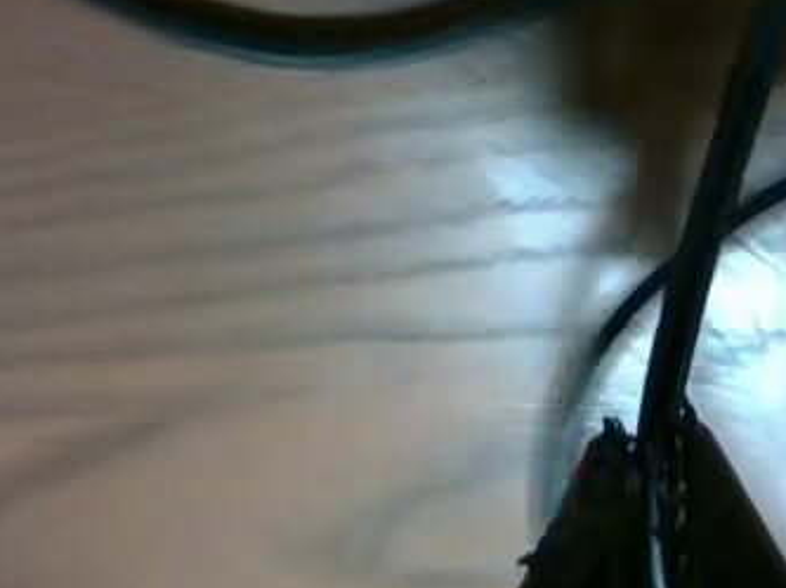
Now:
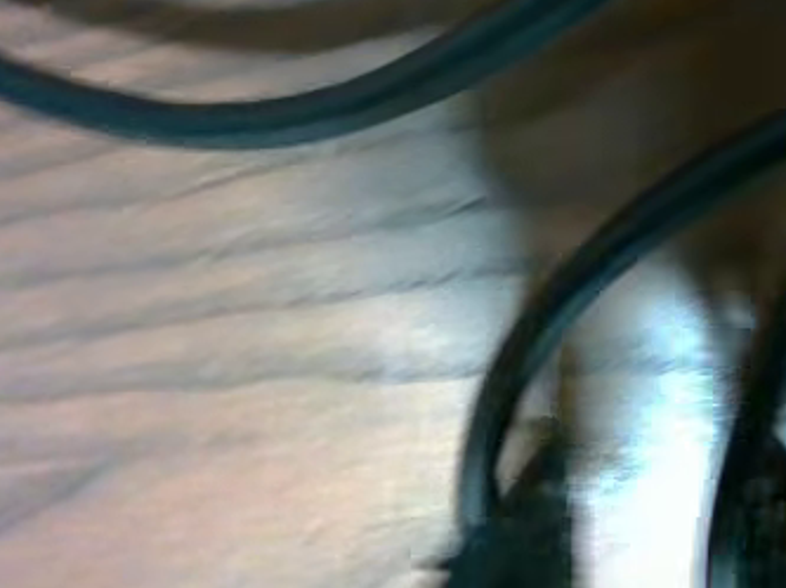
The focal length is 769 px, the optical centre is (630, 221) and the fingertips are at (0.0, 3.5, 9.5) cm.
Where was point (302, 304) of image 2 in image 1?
[370, 281]
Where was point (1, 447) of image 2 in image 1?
[82, 401]
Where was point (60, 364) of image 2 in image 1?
[150, 330]
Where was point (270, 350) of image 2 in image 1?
[338, 318]
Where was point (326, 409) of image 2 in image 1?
[381, 366]
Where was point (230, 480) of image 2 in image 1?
[289, 425]
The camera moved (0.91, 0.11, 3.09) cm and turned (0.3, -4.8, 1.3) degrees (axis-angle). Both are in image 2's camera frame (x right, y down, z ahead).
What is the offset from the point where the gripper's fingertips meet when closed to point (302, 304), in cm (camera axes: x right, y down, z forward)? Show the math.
In image 1: (370, 281)
Lens distortion: small
Without the rotation = (370, 281) rotated by (-0.3, 4.8, -1.3) degrees = (441, 289)
Shift in x = 441 - 302 = 139 px
Pixels from centre = 441 - 630 = -189 px
Depth = (focal length * move right - pixels from centre * move ahead) / shift = (769 * 0.91 - (-189) * 3.09) / 139 = (699.79 - (-584.01)) / 139 = 1283.8 / 139 = 9.2 cm
Right of the camera = (x - centre x) * depth / focal length = (302 - 630) * 9.2 / 769 = -3.9 cm
Down from the camera = (y - centre y) * depth / focal length = (304 - 221) * 9.2 / 769 = 1.0 cm
From the fingertips = (right, down, depth) - fingertips = (-3.9, 1.0, 9.2) - (0.0, 3.5, 9.5) = (-3.9, -2.5, -0.3) cm
Between the fingers? no
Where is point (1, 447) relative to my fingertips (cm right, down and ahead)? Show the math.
In image 1: (82, 401)
Lens distortion: small
Without the rotation = (82, 401) rotated by (-0.3, 4.8, -1.3) degrees = (177, 407)
Shift in x = 177 - 1 = 176 px
Pixels from centre = 177 - 630 = -453 px
Depth = (focal length * move right - pixels from centre * move ahead) / shift = (769 * 0.91 - (-453) * 3.09) / 176 = (699.79 - (-1399.77)) / 176 = 2099.56 / 176 = 11.9 cm
Right of the camera ~ -9.9 cm
Down from the camera ~ 3.6 cm
From the fingertips = (right, down, depth) - fingertips = (-9.9, 3.6, 11.9) - (0.0, 3.5, 9.5) = (-9.9, 0.1, 2.4) cm
Between the fingers? no
